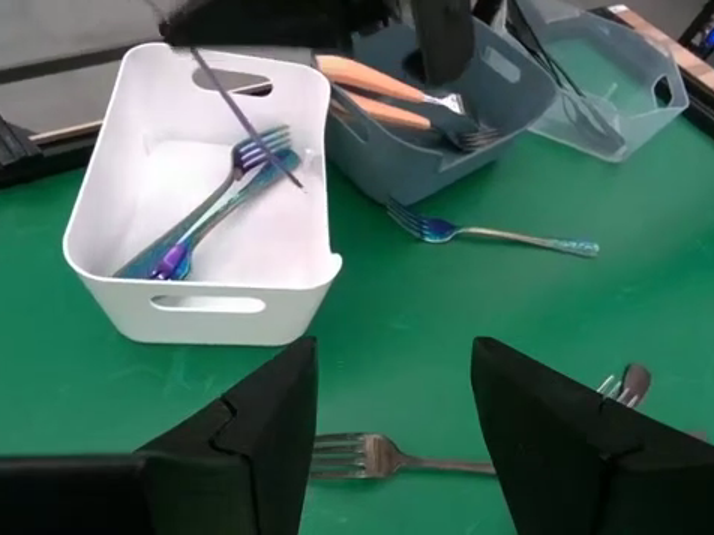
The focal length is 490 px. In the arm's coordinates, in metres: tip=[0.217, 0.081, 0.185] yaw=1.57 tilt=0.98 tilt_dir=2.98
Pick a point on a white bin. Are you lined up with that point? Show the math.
White bin: at (248, 298)
Going straight down, the gripper lands at: (284, 510)
Offset right in the picture ≈ -0.035 m
Offset up in the picture ≈ 0.090 m
Picture right, in the arm's axes = (cos(yaw), sin(yaw)) = (cos(1.57), sin(1.57)) = (0.001, 1.000)
Picture up, in the arm's axes = (-sin(yaw), cos(yaw)) = (-1.000, 0.001)
Move = offset right × picture right + offset up × picture up = -0.035 × (0.001, 1.000) + 0.090 × (-1.000, 0.001) = (-0.090, -0.035) m
Target = tip + move = (0.217, 0.081) + (-0.090, -0.035) = (0.127, 0.046) m
Length of the move = √((-0.090)² + (-0.035)²) = 0.097 m
Lined up (within 0.02 m)? 0.097 ≥ 0.02, so no
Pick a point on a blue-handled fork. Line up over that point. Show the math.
Blue-handled fork: at (431, 230)
Going straight down, the gripper lands at: (284, 510)
Offset right in the picture ≈ 0.102 m
Offset up in the picture ≈ 0.215 m
Picture right, in the arm's axes = (cos(yaw), sin(yaw)) = (cos(1.57), sin(1.57)) = (0.001, 1.000)
Picture up, in the arm's axes = (-sin(yaw), cos(yaw)) = (-1.000, 0.001)
Move = offset right × picture right + offset up × picture up = 0.102 × (0.001, 1.000) + 0.215 × (-1.000, 0.001) = (-0.215, 0.102) m
Target = tip + move = (0.217, 0.081) + (-0.215, 0.102) = (0.002, 0.183) m
Length of the move = √((-0.215)² + 0.102²) = 0.238 m
Lined up to begin with (within 0.02 m)? 0.238 ≥ 0.02, so no
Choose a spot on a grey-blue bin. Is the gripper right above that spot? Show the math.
Grey-blue bin: at (398, 162)
Going straight down, the gripper lands at: (284, 510)
Offset right in the picture ≈ 0.058 m
Offset up in the picture ≈ 0.228 m
Picture right, in the arm's axes = (cos(yaw), sin(yaw)) = (cos(1.57), sin(1.57)) = (0.001, 1.000)
Picture up, in the arm's axes = (-sin(yaw), cos(yaw)) = (-1.000, 0.001)
Move = offset right × picture right + offset up × picture up = 0.058 × (0.001, 1.000) + 0.228 × (-1.000, 0.001) = (-0.228, 0.058) m
Target = tip + move = (0.217, 0.081) + (-0.228, 0.058) = (-0.011, 0.139) m
Length of the move = √((-0.228)² + 0.058²) = 0.235 m
Lined up (within 0.02 m)? 0.235 ≥ 0.02, so no
